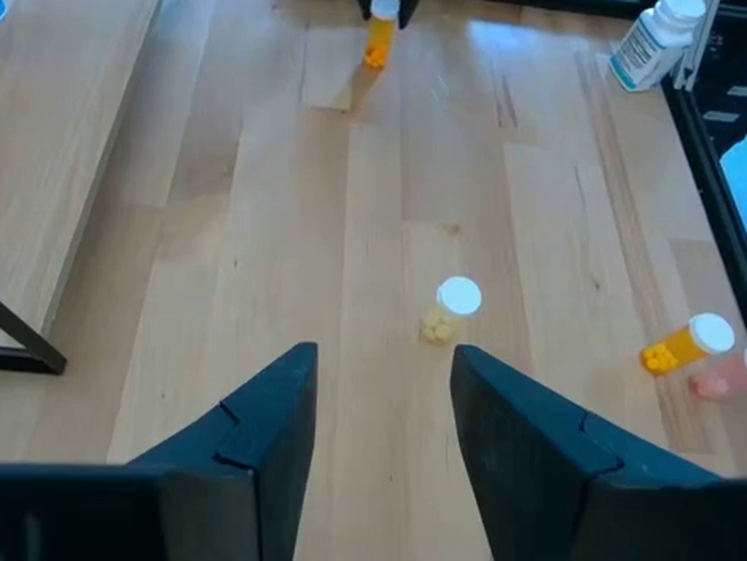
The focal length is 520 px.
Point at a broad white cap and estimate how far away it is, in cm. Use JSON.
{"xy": [712, 335], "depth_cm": 34.0}
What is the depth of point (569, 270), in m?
0.421
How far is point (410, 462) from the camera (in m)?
0.337
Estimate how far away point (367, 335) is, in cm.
37.5
